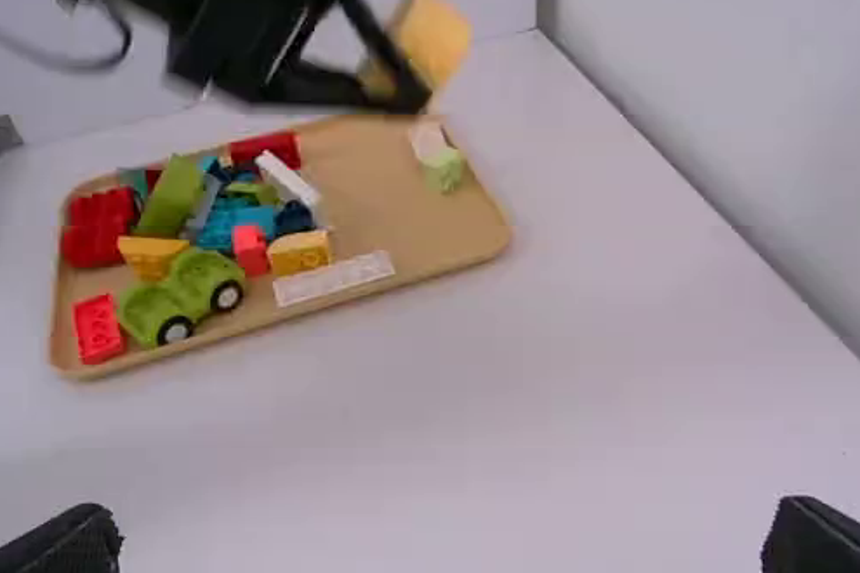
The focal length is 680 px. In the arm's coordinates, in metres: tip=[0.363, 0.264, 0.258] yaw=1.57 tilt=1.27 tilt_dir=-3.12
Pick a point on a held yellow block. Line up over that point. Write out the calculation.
Held yellow block: pixel (435, 33)
Going straight down, the gripper lands: below the image
Offset right in the image ≈ -0.006 m
Offset up in the image ≈ 0.244 m
Image right, in the arm's axes = (cos(yaw), sin(yaw)) = (cos(1.57), sin(1.57)) = (0.001, 1.000)
Image up, in the arm's axes = (-sin(yaw), cos(yaw)) = (-1.000, 0.001)
Move = offset right · image right + offset up · image up = -0.006 · (0.001, 1.000) + 0.244 · (-1.000, 0.001) = (-0.244, -0.006) m
Target = tip + move = (0.363, 0.264) + (-0.244, -0.006) = (0.119, 0.258) m
Length of the move = √((-0.244)² + (-0.006)²) = 0.244 m
Lined up before moving (within 0.02 m)? 0.244 ≥ 0.02, so no
